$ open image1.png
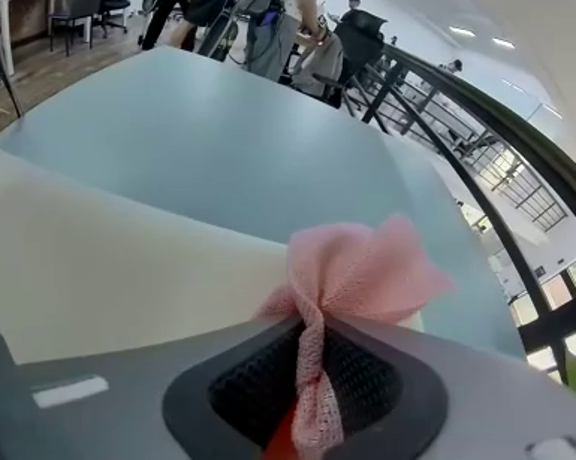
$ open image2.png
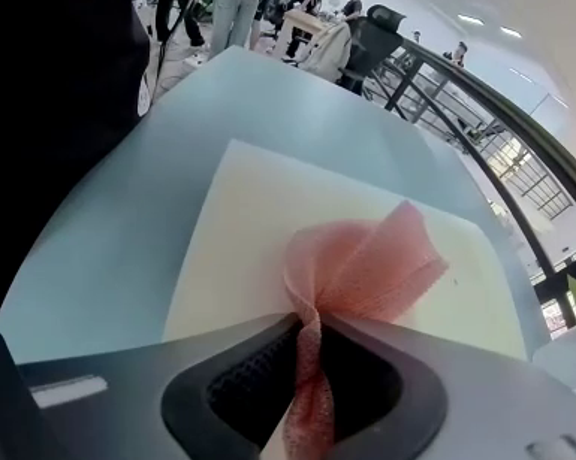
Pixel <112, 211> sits 0.165 m from the camera.
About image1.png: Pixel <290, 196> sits 0.270 m from the camera.
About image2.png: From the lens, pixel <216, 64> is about 0.375 m away.
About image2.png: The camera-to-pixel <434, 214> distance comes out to 0.226 m.
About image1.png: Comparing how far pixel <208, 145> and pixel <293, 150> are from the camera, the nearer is pixel <208, 145>.
